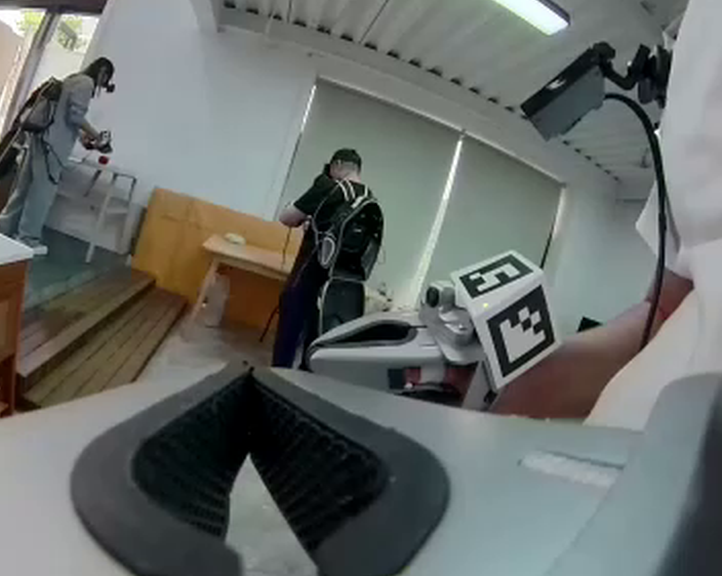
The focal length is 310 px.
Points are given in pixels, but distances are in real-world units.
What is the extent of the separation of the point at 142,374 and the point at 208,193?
1767mm

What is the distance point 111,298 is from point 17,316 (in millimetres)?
1201

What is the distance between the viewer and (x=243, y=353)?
225.3 centimetres

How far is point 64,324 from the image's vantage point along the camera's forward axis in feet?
3.781

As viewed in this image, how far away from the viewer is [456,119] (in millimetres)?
3165

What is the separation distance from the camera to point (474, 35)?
210.9 cm

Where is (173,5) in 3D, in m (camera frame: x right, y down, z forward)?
(-1.638, -2.796, 1.838)

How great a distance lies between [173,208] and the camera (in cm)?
234.9

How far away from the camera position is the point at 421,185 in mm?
3278

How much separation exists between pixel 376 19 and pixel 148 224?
277.0cm

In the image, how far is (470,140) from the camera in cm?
337.9

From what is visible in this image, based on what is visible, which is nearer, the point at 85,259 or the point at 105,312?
the point at 105,312

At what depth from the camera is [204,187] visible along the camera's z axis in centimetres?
247.8

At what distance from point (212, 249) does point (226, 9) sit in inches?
94.65

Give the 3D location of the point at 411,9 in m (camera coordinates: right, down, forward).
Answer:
(0.572, -2.073, 1.903)

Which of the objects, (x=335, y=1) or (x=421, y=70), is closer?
(x=335, y=1)

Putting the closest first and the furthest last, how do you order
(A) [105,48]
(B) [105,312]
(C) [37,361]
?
(C) [37,361] → (B) [105,312] → (A) [105,48]

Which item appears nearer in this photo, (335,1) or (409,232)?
(335,1)

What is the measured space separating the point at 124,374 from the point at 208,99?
2.474 metres

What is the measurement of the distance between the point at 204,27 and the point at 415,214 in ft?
9.504

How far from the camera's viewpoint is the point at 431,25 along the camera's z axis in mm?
2080

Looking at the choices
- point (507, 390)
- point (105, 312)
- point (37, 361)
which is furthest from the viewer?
point (105, 312)

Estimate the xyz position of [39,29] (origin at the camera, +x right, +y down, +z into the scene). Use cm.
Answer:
(-349.8, -295.2, 143.0)
